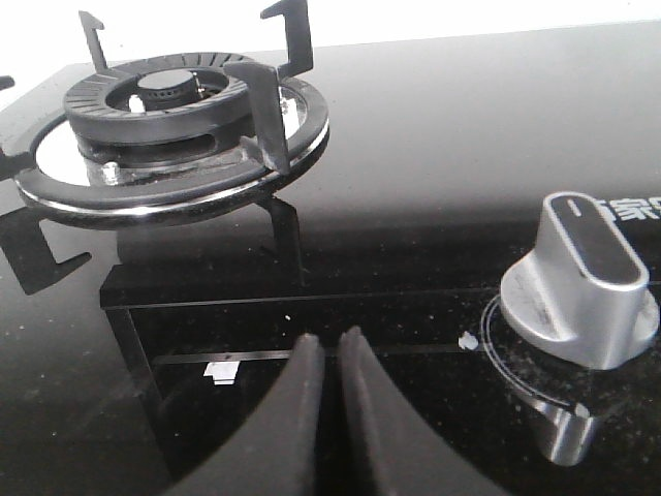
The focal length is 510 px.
1. Do you think the spot at pixel x=384, y=382 or the silver knob at x=578, y=280 is closer to the camera?
spot at pixel x=384, y=382
2. How far away does the spot at pixel x=157, y=187 sit from the point where this was shot? Report lengths in cm. Just the number.
25.4
3. Is the spot at pixel x=398, y=30 more than 30 centimeters from where the picture was taken? Answer yes or no.
yes
4. Which is closest to the camera between the spot at pixel x=92, y=124 and the spot at pixel x=337, y=347?
spot at pixel x=337, y=347
5. Which is further off, the spot at pixel x=159, y=187 or the spot at pixel x=411, y=399?
spot at pixel x=159, y=187
